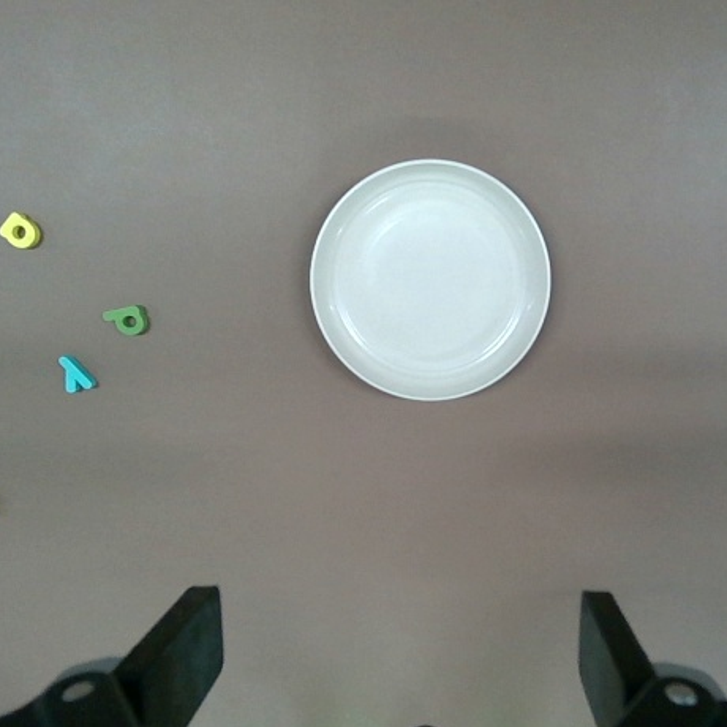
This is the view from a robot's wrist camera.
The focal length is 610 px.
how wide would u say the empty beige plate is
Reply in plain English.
Just about 19.8 cm.
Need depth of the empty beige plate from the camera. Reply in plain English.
Looks like 52.3 cm.
